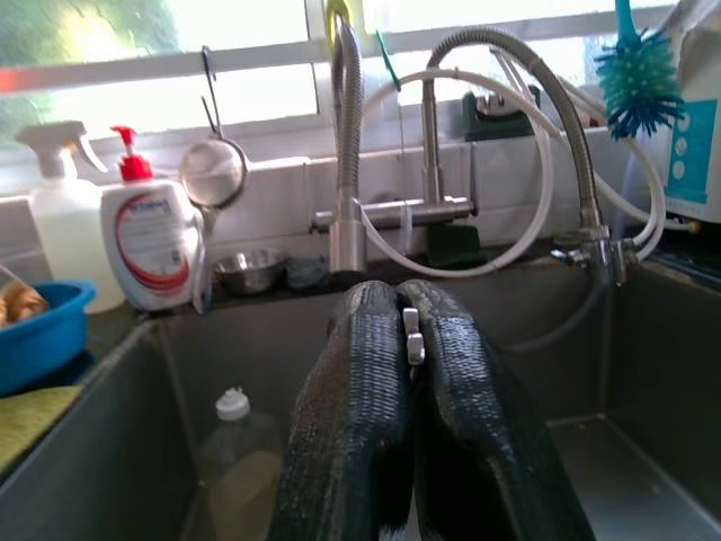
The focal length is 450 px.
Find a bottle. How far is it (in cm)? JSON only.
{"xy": [65, 203], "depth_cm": 45.9}
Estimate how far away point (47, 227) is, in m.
0.465
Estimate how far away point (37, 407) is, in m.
0.310
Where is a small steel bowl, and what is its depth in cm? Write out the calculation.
Pixel: (246, 273)
Opposite edges: (217, 278), (284, 267)
Size in the image = sqrt((284 - 217)**2 + (278 - 267)**2) = 68 px
Real size ~ 7.3 cm
Distance = focal length * real size / size in the image = 450 * 7.3 / 68 = 48.3 cm
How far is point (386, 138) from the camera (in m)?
0.519
